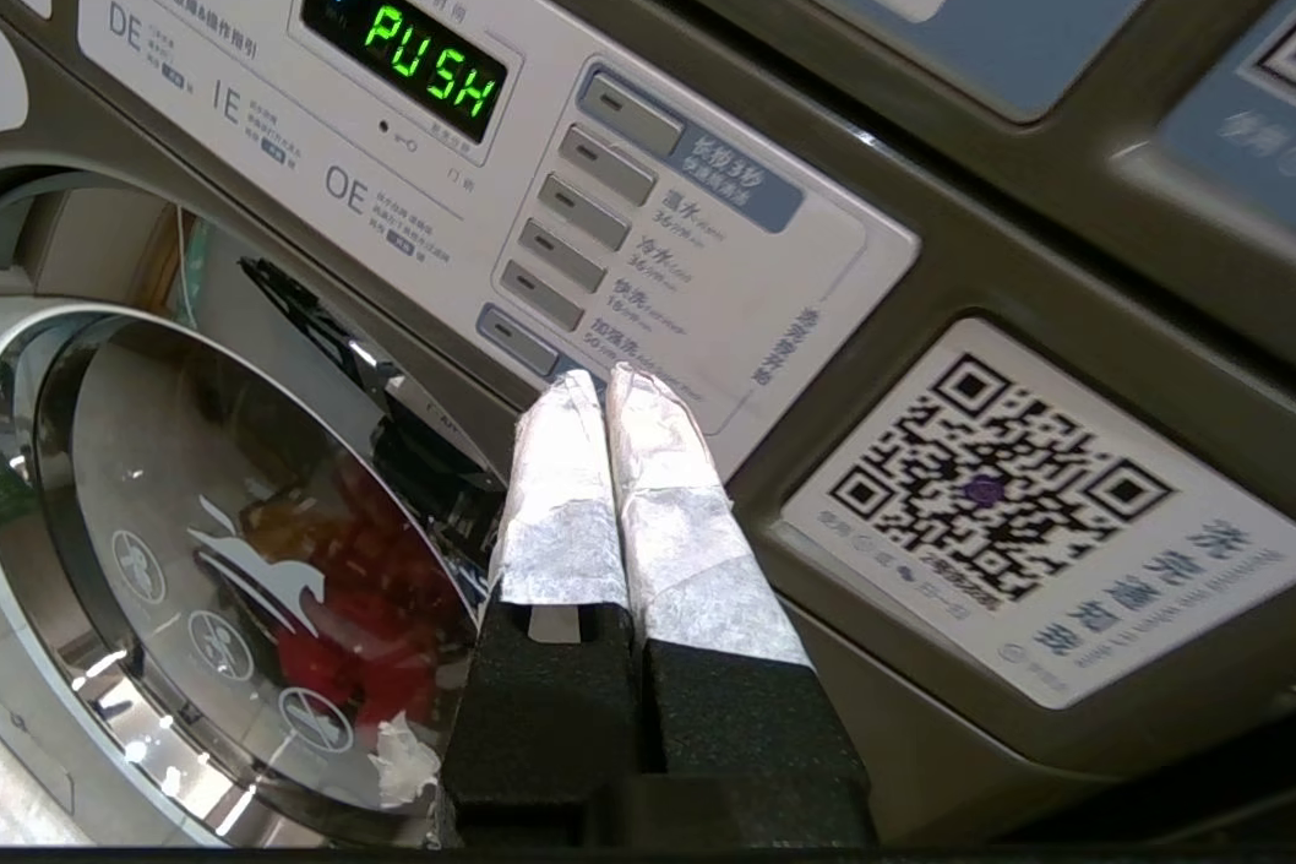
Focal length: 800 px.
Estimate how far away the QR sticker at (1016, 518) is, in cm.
20.8
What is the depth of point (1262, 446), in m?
0.175
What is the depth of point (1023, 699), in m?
0.240
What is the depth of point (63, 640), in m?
0.598
